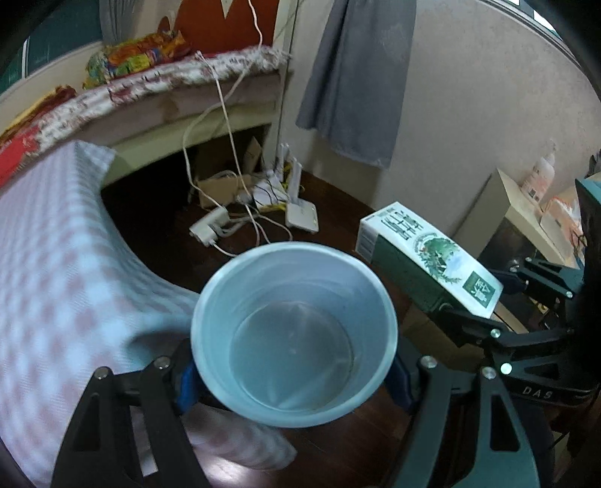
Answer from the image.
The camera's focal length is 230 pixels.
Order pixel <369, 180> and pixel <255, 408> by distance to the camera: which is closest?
The nearer one is pixel <255, 408>.
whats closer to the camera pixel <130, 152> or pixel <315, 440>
Looks like pixel <315, 440>.
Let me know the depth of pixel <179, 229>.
About 0.714 m from the camera.
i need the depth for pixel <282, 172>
0.939 m from the camera.
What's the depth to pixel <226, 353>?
I'd estimate 0.110 m.
